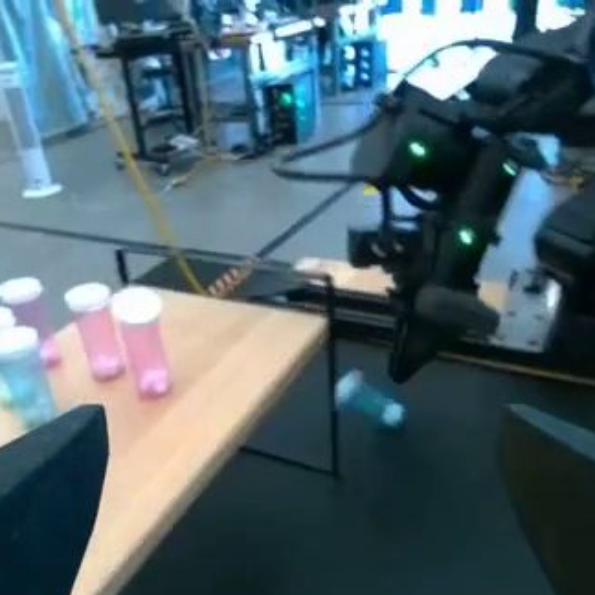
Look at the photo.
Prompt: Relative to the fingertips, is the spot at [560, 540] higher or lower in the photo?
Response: lower

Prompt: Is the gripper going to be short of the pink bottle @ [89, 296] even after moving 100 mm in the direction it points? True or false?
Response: true

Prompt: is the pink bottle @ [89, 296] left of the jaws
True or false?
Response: true

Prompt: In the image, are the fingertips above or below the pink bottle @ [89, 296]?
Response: below

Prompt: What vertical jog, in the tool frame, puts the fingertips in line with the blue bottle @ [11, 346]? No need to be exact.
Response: down by 64 mm

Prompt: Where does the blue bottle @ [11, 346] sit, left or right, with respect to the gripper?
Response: left

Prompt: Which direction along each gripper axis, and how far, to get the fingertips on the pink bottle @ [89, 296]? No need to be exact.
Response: left by 114 mm / down by 50 mm / forward by 267 mm

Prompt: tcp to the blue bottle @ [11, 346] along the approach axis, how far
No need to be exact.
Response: 216 mm

